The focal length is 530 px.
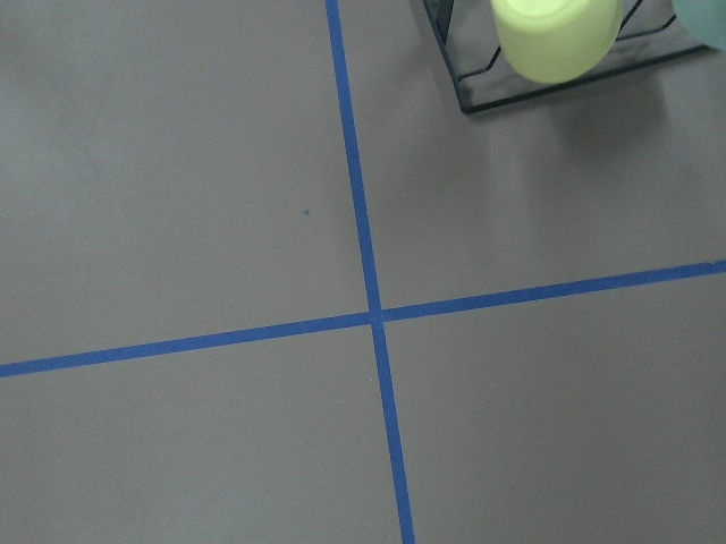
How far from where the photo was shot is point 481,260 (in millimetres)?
424

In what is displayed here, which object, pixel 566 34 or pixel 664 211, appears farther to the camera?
pixel 664 211

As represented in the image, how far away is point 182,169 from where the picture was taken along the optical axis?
0.438m

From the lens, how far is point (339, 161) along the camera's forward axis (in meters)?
0.433

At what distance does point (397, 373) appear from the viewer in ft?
1.382

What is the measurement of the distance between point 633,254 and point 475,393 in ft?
0.550

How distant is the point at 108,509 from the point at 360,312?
0.850 feet

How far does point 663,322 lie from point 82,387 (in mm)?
470

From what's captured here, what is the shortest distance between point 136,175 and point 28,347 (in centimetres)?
16.8

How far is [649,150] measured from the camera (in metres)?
0.423

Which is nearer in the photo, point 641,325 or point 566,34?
point 566,34

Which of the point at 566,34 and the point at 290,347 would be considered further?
the point at 290,347

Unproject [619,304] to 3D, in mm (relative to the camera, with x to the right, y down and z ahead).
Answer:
(204, 24, 417)

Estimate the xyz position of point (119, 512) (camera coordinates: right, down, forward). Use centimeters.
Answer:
(-19.7, 19.3, 42.4)

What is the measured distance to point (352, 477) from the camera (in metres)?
0.418

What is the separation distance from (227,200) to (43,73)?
195 millimetres

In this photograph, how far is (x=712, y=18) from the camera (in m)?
0.332

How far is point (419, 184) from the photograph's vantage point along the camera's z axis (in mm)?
429

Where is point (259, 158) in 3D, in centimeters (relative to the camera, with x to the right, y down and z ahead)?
(-8.6, -9.6, 43.6)

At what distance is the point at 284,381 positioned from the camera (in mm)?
425

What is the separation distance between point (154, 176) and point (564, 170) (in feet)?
1.102
